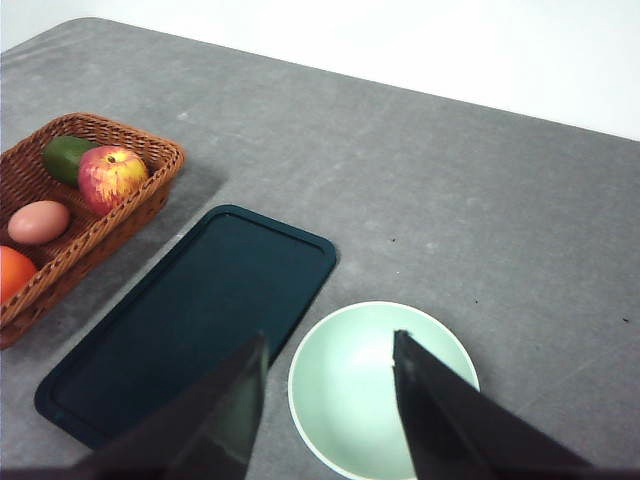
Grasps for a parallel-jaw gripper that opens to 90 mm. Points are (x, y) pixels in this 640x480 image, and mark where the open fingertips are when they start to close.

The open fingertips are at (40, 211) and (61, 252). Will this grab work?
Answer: Yes

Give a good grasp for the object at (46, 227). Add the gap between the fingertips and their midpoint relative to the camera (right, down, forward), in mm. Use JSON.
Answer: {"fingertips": [[7, 245], [84, 219]], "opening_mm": 78, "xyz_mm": [-301, -7, 485]}

